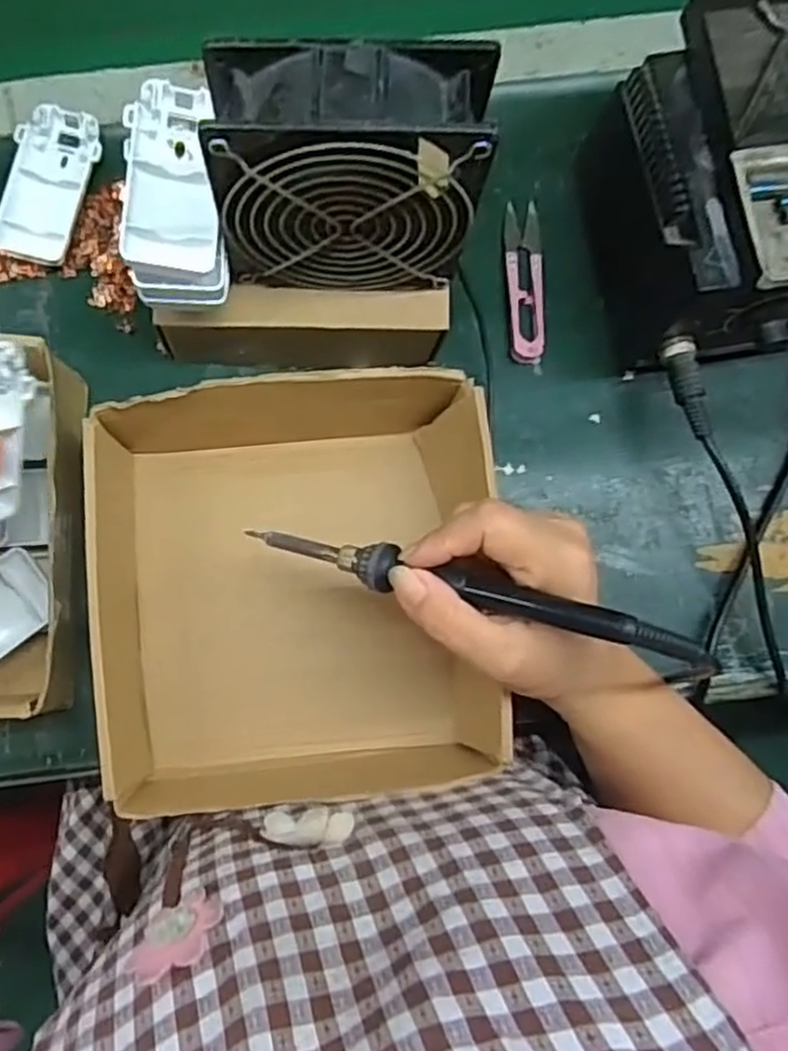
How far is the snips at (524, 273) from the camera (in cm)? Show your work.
Edge pixels: (528, 201), (534, 366)
Real span ≈ 10.2 cm
Span in pixels = √((534 − 528)² + (366 − 201)²) = 165 px
Focal length ≈ 720 px
Depth = focal length × real span / span in pixels = 720 × 10.2 / 165 = 44.5 cm
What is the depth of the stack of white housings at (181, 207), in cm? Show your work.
Edge pixels: (156, 77), (179, 307)
Real span ≈ 11.8 cm
Span in pixels = √((179 − 156)² + (307 − 77)²) = 231 px
Depth = focal length × real span / span in pixels = 720 × 11.8 / 231 = 36.8 cm
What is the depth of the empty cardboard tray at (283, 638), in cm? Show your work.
Edge pixels: (297, 374), (297, 801)
Real span ≈ 23.7 cm
Span in pixels = 801 − 374 = 427 px
Depth = focal length × real span / span in pixels = 720 × 23.7 / 427 = 40.0 cm
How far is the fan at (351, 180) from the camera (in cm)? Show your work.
Edge pixels: (201, 141), (497, 141)
Real span ≈ 13.9 cm
Span in pixels = 497 − 201 = 296 px
Depth = focal length × real span / span in pixels = 720 × 13.9 / 296 = 33.8 cm
